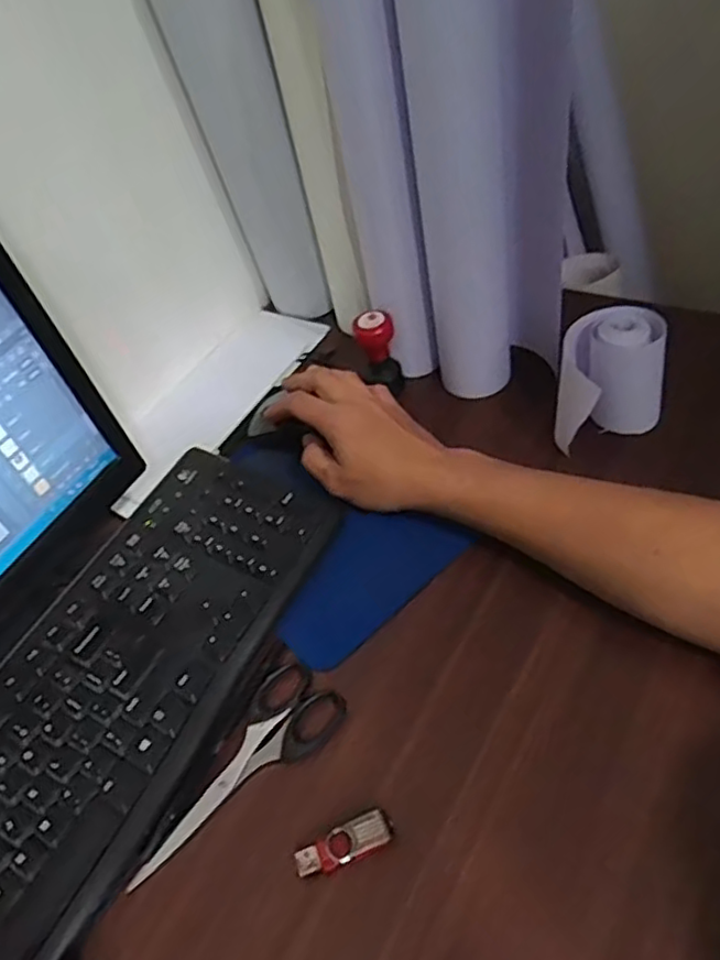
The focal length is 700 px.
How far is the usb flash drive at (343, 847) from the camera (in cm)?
38.4
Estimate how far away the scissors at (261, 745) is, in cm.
42.4
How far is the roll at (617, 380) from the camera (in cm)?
52.8
